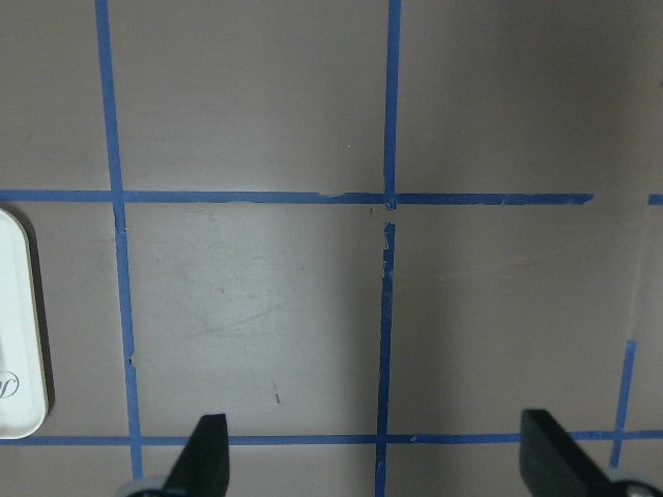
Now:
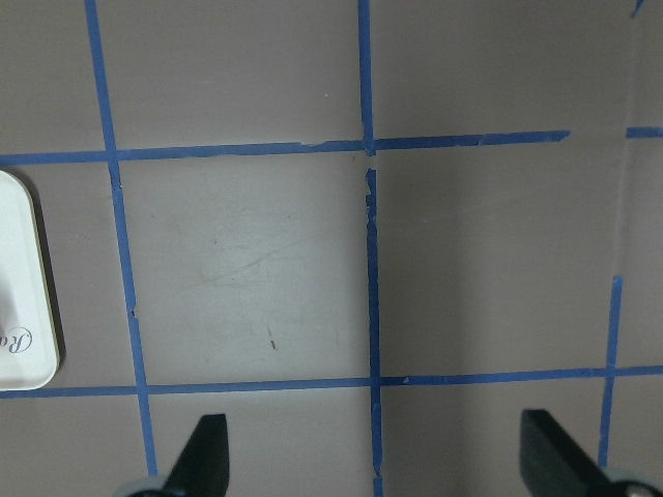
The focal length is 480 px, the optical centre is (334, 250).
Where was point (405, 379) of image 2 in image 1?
[413, 437]
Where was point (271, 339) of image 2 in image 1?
[276, 392]
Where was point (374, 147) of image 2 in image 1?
[395, 201]
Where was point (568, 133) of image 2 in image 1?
[591, 196]
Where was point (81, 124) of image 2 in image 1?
[86, 162]
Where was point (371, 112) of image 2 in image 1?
[394, 165]
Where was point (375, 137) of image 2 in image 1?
[397, 191]
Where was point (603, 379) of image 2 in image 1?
[611, 442]
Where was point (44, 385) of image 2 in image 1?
[30, 434]
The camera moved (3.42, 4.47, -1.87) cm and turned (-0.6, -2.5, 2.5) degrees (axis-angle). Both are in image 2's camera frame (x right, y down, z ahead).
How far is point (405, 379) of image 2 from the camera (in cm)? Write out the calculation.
Same point in image 1: (413, 437)
Lens distortion: small
Without the rotation = (413, 437) rotated by (0.6, 2.5, -2.5) degrees = (442, 429)
Parallax in y = 429 - 379 = 50 px
Pixels from centre = 429 - 250 = 179 px
Depth = (focal length * move down - pixels from centre * move ahead) / parallax = (480 * 4.47 - 179 * (-1.87)) / 50 = (2145.6 - (-334.73)) / 50 = 2480.33 / 50 = 49.6 cm
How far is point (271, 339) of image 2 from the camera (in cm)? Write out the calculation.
Same point in image 1: (276, 392)
Lens distortion: small
Without the rotation = (276, 392) rotated by (0.6, 2.5, -2.5) degrees = (303, 388)
Parallax in y = 388 - 339 = 49 px
Pixels from centre = 388 - 250 = 138 px
Depth = (focal length * move down - pixels from centre * move ahead) / parallax = (480 * 4.47 - 138 * (-1.87)) / 49 = (2145.6 - (-258.06)) / 49 = 2403.66 / 49 = 49.1 cm
